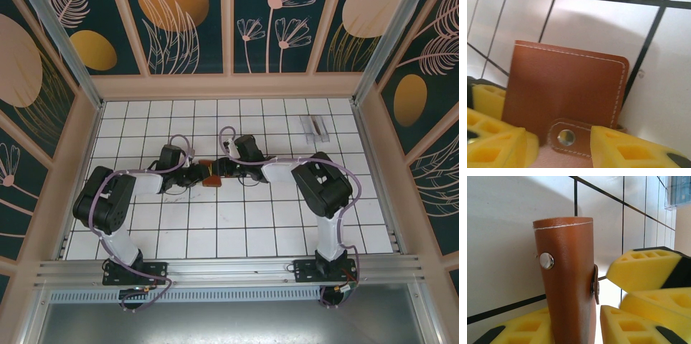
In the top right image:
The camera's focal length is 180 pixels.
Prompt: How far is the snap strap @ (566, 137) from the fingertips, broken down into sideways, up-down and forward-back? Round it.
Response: Right by 0 cm, down by 1 cm and forward by 1 cm

